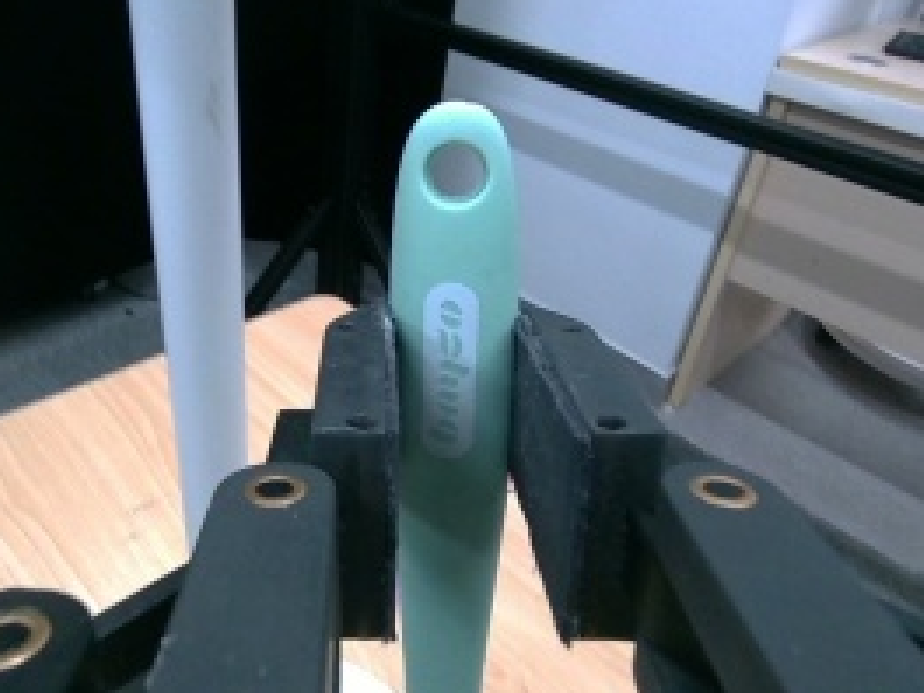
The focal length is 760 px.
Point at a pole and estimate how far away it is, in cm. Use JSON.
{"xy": [190, 201], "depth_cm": 15.6}
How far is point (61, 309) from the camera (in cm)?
171.1
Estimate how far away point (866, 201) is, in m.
1.264
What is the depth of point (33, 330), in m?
1.635
